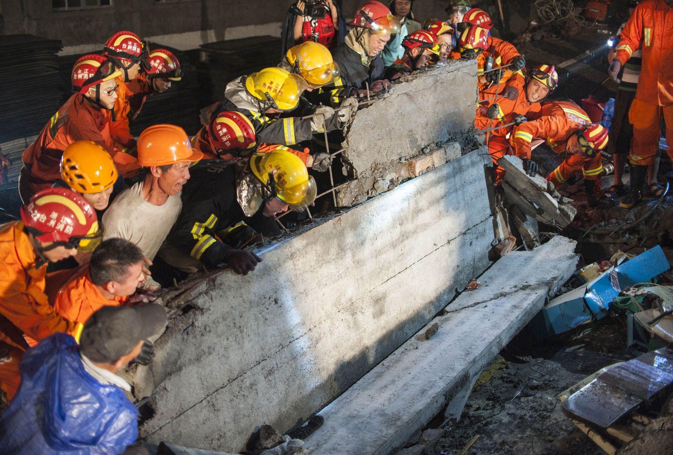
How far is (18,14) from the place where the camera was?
9609mm

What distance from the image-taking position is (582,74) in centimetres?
1175

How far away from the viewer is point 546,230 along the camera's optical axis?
25.6 feet

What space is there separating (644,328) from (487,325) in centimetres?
142

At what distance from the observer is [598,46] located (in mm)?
12789

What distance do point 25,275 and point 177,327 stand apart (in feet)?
3.18

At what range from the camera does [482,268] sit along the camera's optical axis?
21.6ft

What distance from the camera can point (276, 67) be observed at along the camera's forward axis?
527 centimetres

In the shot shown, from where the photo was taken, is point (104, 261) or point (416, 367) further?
point (416, 367)

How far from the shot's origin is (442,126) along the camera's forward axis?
6129mm

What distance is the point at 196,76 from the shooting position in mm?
11430

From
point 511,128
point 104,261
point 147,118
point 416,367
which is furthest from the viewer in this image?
point 147,118

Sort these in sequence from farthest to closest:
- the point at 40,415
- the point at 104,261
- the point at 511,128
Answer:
the point at 511,128 > the point at 104,261 > the point at 40,415

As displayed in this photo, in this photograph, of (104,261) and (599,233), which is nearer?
(104,261)

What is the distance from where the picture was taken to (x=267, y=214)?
185 inches

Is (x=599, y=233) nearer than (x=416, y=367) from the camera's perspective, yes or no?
No

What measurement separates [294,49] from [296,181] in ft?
5.70

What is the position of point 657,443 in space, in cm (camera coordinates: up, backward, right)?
(-142, -364, 211)

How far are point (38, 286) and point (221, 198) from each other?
1480mm

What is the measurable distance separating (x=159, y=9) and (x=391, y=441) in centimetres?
1026

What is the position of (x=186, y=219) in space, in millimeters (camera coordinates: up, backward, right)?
(62, -4160, -1124)

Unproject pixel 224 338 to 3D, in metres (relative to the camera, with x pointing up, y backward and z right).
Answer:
(-0.78, -3.88, -0.78)

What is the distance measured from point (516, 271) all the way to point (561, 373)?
1.44 m
